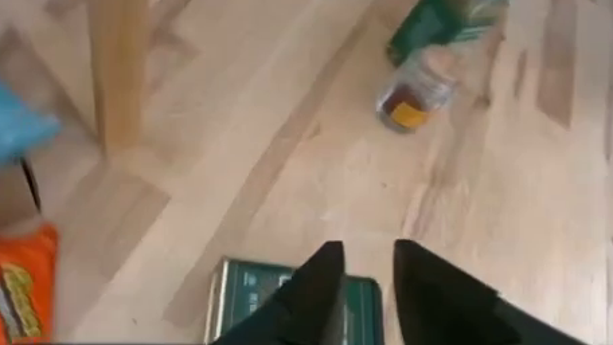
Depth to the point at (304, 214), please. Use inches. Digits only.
10.7
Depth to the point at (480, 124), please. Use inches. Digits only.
14.8
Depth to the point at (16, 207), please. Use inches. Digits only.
7.5
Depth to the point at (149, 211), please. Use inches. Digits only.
9.4
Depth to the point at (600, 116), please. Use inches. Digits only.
17.9
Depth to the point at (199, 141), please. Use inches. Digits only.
10.6
